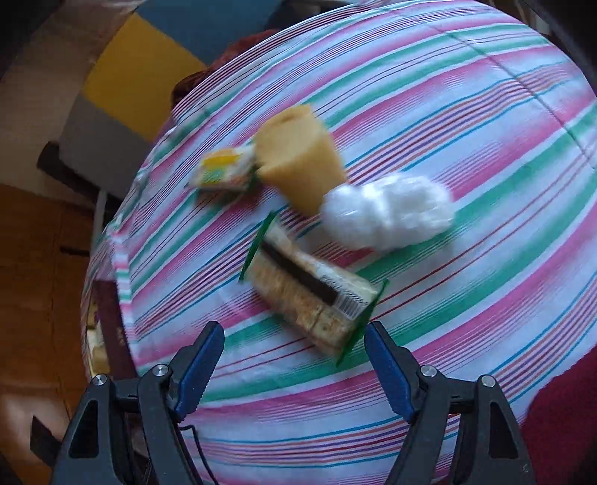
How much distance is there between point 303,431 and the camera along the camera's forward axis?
5.51 inches

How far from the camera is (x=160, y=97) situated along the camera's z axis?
56.9 centimetres

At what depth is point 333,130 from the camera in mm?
177

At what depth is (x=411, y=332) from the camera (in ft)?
0.399

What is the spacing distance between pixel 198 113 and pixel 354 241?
323 millimetres

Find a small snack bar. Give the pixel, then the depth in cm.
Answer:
[223, 172], 20.9 cm

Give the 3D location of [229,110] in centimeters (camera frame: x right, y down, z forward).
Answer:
(-8.9, -20.8, 26.1)

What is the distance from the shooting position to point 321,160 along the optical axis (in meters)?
0.134

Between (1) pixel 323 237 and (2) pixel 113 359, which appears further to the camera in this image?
(2) pixel 113 359

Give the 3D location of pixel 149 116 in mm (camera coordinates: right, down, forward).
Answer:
(-548, -548, 617)

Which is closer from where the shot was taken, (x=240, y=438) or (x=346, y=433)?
(x=346, y=433)

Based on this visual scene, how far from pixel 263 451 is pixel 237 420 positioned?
0.128ft

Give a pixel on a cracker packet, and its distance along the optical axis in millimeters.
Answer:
[313, 294], 133 millimeters

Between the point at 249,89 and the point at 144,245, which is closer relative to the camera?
the point at 249,89

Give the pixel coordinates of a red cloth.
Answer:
(560,428)

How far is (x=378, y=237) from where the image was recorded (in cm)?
11.5

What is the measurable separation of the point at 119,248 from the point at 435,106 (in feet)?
1.769

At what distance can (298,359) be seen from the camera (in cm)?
15.6

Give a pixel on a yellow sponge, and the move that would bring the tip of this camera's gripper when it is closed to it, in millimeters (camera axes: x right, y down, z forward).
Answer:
(302, 160), offset (4, -97, 1)

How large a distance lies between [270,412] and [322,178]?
18.2 centimetres

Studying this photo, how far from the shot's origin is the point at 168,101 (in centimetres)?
59.9
